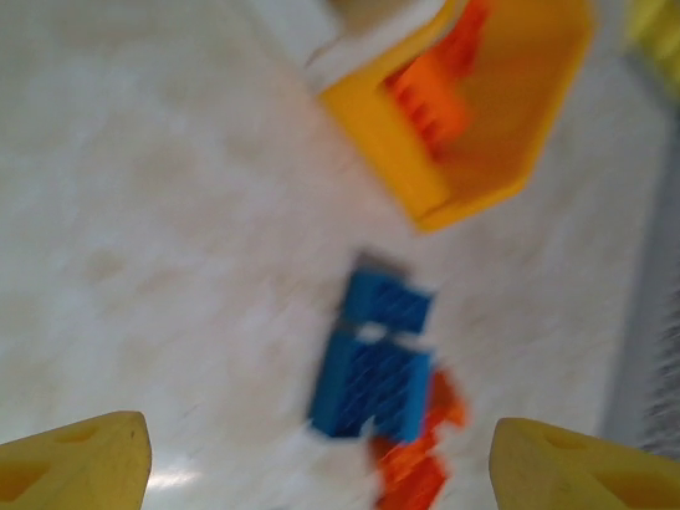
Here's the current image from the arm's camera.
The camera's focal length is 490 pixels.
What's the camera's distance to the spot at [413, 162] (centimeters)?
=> Approx. 27.8 centimeters
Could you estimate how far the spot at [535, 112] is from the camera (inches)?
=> Approx. 12.3 inches
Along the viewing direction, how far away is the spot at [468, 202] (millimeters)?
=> Approx. 299 millimeters
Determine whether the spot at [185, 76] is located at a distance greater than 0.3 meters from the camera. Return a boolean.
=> False
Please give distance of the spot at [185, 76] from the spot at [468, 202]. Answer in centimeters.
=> Approx. 17.4 centimeters
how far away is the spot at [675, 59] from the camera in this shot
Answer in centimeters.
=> Approx. 16.7 centimeters
